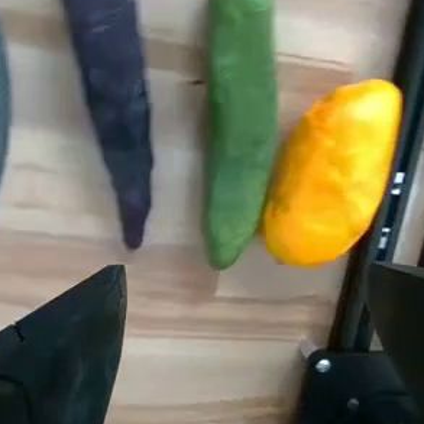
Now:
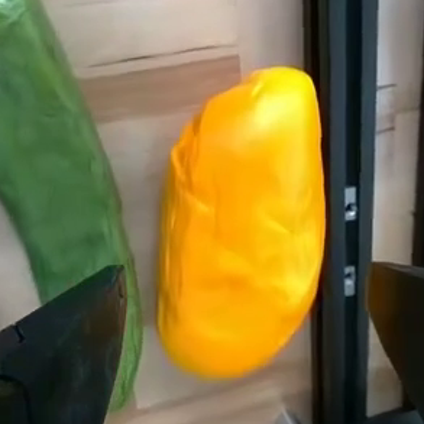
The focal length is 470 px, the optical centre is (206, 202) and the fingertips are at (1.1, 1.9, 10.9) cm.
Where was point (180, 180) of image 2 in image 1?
[314, 125]
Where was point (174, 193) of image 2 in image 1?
[308, 132]
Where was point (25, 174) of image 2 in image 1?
[235, 92]
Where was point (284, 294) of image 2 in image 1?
[357, 209]
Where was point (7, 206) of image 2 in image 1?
[216, 108]
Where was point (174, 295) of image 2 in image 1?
[290, 193]
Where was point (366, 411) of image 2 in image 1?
[369, 347]
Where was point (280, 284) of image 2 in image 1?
[357, 202]
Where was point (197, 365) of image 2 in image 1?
[286, 249]
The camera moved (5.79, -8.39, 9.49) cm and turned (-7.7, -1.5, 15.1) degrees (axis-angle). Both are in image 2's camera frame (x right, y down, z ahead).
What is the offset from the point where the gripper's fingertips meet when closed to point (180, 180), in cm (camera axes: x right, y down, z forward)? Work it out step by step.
Same point in image 1: (314, 125)
Lens distortion: small
Corrected for the turn = (314, 125) rotated by (7.7, 1.5, -15.1) degrees = (298, 30)
Parallax in y = 30 - 180 = -150 px
Pixels from centre = 30 - 202 = -172 px
Depth = (focal length * move down - pixels from centre * move ahead) / parallax = (470 * (-8.39) - (-172) * 9.49) / (-150) = (-3943.3 - (-1632.28)) / (-150) = -2311.02 / (-150) = 15.4 cm
Right of the camera = (x - centre x) * depth / focal length = (180 - 206) * 15.4 / 470 = -0.9 cm
Down from the camera = (y - centre y) * depth / focal length = (180 - 202) * 15.4 / 470 = -0.7 cm
From the fingertips = (right, down, depth) - fingertips = (-0.9, -0.7, 15.4) - (1.1, 1.9, 10.9) = (-2.0, -2.6, 4.5) cm
Between the fingers? no
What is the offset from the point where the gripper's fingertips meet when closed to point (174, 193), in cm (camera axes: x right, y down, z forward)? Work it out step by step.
Same point in image 1: (308, 132)
Lens distortion: small
Corrected for the turn = (308, 132) rotated by (7.7, 1.5, -15.1) degrees = (293, 39)
Parallax in y = 39 - 193 = -154 px
Pixels from centre = 39 - 202 = -163 px
Depth = (focal length * move down - pixels from centre * move ahead) / parallax = (470 * (-8.39) - (-163) * 9.49) / (-154) = (-3943.3 - (-1546.87)) / (-154) = -2396.43 / (-154) = 15.6 cm
Right of the camera = (x - centre x) * depth / focal length = (174 - 206) * 15.6 / 470 = -1.1 cm
Down from the camera = (y - centre y) * depth / focal length = (193 - 202) * 15.6 / 470 = -0.3 cm
From the fingertips = (right, down, depth) - fingertips = (-1.1, -0.3, 15.6) - (1.1, 1.9, 10.9) = (-2.2, -2.2, 4.7) cm
Between the fingers? no
